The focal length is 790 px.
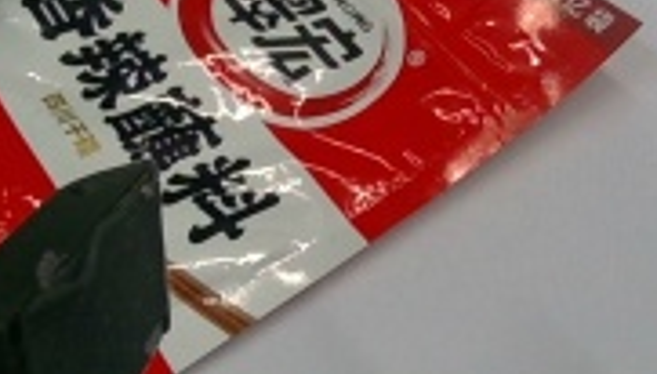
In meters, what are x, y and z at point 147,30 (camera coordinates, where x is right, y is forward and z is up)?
(-0.056, 0.247, 0.048)

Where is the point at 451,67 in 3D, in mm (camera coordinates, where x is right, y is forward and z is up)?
(37, 231, 36)

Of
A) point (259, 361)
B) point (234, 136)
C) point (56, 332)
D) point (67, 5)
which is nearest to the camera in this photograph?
point (56, 332)

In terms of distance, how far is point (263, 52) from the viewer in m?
0.241

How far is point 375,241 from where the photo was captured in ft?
0.701

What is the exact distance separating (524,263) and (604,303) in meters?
0.023

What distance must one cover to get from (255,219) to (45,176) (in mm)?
57

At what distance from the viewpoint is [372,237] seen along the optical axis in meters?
0.211

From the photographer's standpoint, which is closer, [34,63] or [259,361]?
[259,361]

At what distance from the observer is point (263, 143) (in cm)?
22.6

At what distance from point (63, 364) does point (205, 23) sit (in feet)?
0.621

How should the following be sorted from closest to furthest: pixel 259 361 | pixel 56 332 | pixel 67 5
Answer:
pixel 56 332, pixel 259 361, pixel 67 5

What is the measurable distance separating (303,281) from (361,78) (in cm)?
6.6

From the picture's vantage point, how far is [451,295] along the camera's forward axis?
20.6 centimetres

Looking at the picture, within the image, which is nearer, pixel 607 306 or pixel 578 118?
pixel 607 306

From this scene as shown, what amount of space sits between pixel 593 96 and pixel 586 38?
18 mm

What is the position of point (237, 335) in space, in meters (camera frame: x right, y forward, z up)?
(-0.023, 0.204, -0.038)

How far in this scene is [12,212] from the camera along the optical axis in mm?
207

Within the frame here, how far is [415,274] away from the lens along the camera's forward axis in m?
0.209

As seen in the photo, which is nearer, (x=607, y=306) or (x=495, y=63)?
(x=607, y=306)

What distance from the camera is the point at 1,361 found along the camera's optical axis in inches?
2.59

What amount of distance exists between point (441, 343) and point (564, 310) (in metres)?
0.034

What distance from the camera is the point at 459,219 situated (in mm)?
216
